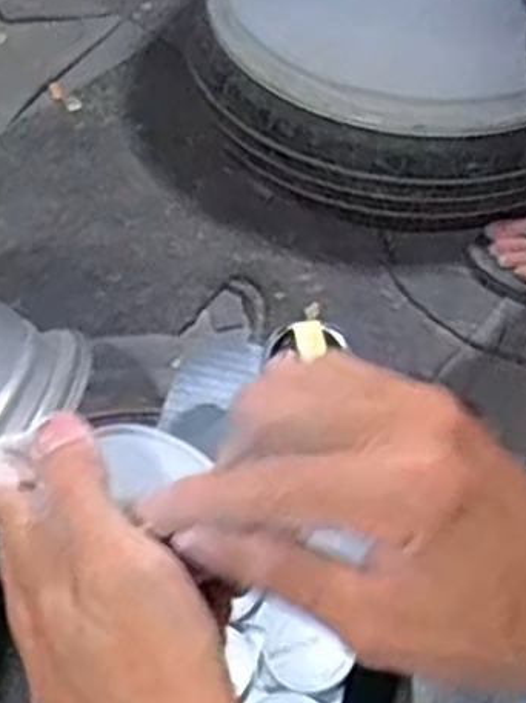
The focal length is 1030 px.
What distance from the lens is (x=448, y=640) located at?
1.010 ft

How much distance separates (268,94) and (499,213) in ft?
0.880

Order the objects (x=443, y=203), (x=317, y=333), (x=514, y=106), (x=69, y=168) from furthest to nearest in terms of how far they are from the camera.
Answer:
1. (x=69, y=168)
2. (x=443, y=203)
3. (x=514, y=106)
4. (x=317, y=333)

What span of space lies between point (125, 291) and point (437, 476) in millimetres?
810

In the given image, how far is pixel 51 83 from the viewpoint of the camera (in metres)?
1.248

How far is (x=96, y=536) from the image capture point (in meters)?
0.301

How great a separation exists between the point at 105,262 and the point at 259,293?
17.0 centimetres

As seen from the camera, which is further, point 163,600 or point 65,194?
point 65,194

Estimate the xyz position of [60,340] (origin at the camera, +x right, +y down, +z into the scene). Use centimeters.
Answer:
(-14.0, -0.9, 73.2)

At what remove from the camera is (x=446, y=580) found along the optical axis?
301 mm

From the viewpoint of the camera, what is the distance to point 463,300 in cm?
105.3

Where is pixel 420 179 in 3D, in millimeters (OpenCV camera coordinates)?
(161, -176, 1032)

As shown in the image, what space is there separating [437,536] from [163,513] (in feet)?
0.262

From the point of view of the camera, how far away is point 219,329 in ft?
3.424

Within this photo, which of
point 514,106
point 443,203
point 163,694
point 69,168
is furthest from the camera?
point 69,168

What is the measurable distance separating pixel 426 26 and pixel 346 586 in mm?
771

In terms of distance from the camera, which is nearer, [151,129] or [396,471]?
[396,471]

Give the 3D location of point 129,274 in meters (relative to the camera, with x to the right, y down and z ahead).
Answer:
(-0.138, -0.081, 1.081)

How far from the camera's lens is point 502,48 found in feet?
3.031

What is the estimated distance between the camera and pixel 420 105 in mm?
993

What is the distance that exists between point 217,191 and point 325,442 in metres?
0.874

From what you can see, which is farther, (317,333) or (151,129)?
(151,129)

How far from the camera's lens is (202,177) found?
45.78 inches
